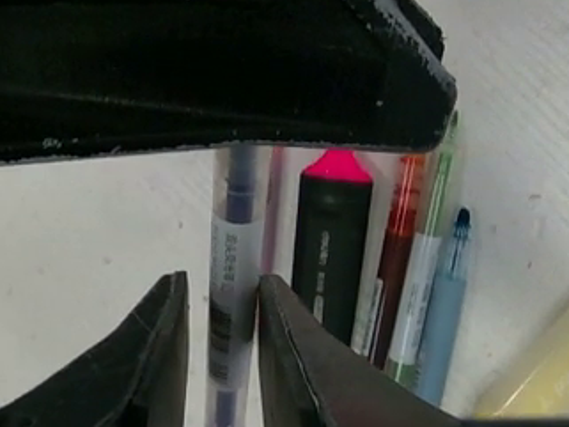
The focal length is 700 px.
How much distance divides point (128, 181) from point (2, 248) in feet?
0.252

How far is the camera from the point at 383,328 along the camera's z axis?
0.266m

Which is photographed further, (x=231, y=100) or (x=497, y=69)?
(x=497, y=69)

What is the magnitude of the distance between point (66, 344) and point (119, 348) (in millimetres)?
239

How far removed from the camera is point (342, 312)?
26.6 centimetres

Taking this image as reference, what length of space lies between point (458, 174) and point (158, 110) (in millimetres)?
178

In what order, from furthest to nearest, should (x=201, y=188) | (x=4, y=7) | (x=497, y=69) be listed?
(x=201, y=188) → (x=497, y=69) → (x=4, y=7)

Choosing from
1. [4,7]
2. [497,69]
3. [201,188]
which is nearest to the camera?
[4,7]

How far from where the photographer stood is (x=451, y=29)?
255 mm

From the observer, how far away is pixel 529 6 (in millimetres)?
247

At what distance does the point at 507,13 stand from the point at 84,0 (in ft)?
0.643

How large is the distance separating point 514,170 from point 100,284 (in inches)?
7.06

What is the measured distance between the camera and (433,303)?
26.0cm

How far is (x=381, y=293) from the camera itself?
264 millimetres

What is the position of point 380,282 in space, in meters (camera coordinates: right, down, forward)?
(0.035, 0.025, 0.264)

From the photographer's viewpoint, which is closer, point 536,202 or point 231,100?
point 231,100

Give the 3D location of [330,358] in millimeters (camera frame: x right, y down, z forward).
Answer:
(6, 19, 95)

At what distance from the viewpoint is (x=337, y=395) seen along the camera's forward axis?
80 millimetres

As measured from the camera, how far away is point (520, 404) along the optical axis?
0.248m

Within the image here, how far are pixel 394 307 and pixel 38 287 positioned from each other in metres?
0.165

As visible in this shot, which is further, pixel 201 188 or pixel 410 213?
pixel 201 188

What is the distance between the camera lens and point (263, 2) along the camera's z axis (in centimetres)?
9.3

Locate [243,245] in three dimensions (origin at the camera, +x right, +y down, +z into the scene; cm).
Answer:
(-0.8, 0.6, 12.6)
